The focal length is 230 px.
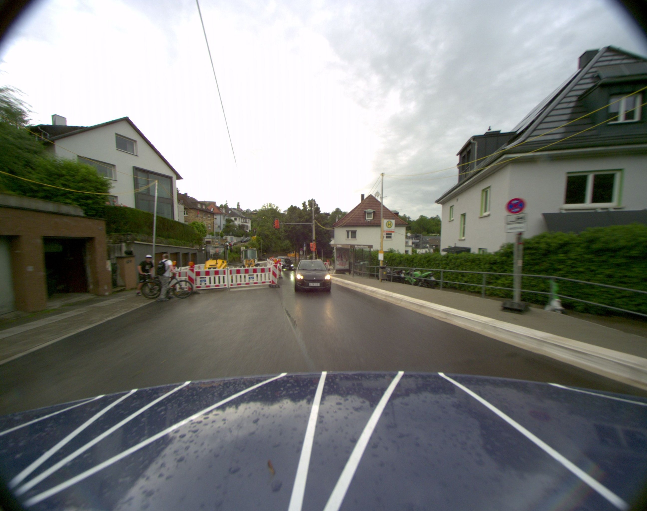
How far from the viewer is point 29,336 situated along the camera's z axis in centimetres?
515

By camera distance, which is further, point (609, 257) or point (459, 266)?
point (459, 266)

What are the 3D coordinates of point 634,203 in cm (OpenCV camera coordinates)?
(1104, -193, 809)

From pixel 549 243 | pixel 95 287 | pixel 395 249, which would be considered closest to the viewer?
pixel 549 243

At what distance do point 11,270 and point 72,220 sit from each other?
2.42 meters

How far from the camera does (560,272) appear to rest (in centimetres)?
722

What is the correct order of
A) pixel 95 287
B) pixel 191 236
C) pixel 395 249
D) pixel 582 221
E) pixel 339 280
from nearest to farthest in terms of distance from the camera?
pixel 582 221, pixel 95 287, pixel 339 280, pixel 191 236, pixel 395 249

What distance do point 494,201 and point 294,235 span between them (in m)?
27.5

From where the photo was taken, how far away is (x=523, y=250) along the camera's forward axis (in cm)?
805

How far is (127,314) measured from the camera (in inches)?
283

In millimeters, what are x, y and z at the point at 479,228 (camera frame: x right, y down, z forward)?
(8145, -1565, 11964)

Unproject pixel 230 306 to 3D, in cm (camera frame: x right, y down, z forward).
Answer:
(-329, 168, 789)

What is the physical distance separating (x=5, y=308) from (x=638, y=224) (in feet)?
64.3

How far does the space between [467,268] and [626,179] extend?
5829 millimetres

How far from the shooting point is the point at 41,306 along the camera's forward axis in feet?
22.3

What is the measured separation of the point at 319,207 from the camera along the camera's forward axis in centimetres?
3168

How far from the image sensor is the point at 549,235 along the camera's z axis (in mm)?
8796

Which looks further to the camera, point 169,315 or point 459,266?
point 459,266

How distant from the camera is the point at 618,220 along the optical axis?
7996mm

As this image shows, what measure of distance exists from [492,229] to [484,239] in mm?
1009

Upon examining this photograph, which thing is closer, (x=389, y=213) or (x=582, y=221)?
(x=582, y=221)

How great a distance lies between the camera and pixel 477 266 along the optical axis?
9.94 m

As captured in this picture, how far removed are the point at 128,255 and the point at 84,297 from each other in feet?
10.3
